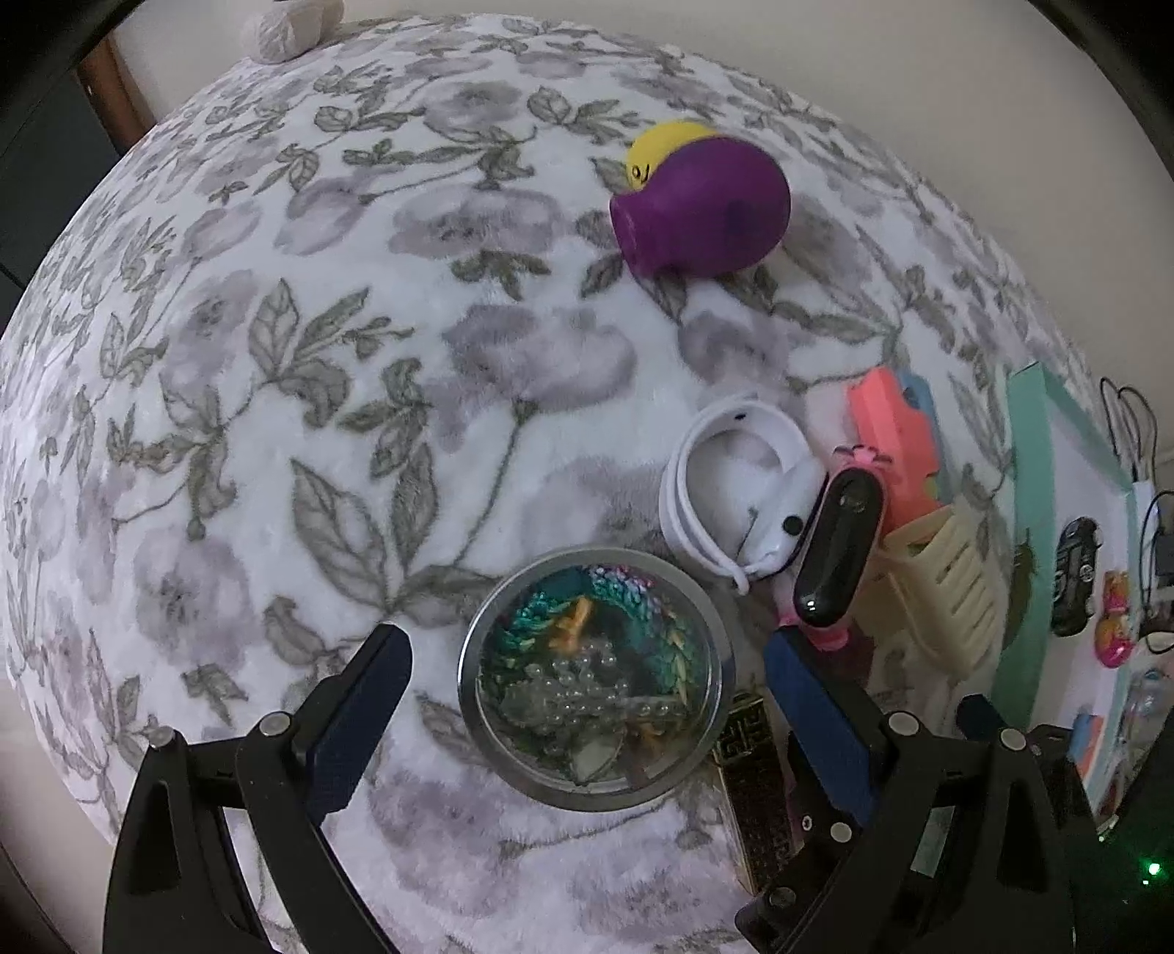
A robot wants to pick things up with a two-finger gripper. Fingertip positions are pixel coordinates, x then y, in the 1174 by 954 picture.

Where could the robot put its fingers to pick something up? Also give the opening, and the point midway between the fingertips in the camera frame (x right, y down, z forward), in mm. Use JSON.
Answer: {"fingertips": [[621, 169], [809, 278]], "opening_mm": 85, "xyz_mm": [49, -110, 142]}

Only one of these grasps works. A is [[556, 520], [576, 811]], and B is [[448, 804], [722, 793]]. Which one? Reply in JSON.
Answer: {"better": "A", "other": "slips"}

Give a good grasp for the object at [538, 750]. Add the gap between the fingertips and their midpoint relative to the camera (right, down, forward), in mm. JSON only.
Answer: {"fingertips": [[462, 746], [720, 591]], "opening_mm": 90, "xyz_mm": [2, 49, 123]}

